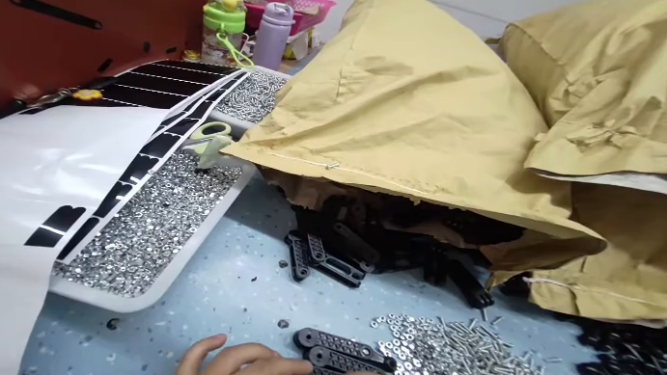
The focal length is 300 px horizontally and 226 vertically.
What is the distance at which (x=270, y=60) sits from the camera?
0.68 meters

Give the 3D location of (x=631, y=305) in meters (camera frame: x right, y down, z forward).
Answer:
(0.349, 0.185, 0.447)

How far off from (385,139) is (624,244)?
0.35 meters

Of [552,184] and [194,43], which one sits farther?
[194,43]

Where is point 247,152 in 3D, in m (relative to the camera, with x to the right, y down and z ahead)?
(-0.100, -0.054, 0.332)

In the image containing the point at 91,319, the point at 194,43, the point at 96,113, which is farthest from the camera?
the point at 194,43

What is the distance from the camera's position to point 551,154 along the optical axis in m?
0.36

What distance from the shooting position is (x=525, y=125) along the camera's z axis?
409 millimetres

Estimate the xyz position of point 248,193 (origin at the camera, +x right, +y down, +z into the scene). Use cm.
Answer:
(-12.7, 1.0, 42.7)

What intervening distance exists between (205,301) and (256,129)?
278 millimetres

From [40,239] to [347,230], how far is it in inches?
12.08

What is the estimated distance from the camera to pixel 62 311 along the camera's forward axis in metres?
0.25

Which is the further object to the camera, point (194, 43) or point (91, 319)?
point (194, 43)

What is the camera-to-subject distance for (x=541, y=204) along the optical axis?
35.4 centimetres

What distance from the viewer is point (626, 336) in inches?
18.29

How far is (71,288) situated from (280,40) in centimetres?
70.8

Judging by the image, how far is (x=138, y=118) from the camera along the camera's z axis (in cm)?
35.8

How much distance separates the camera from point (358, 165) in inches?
13.91

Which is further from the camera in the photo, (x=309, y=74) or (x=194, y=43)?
(x=194, y=43)

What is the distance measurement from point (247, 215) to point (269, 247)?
0.211 ft

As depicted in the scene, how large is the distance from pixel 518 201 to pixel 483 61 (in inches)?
10.68

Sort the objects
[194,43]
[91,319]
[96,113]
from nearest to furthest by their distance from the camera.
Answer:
[91,319]
[96,113]
[194,43]

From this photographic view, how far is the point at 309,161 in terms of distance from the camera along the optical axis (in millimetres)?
340
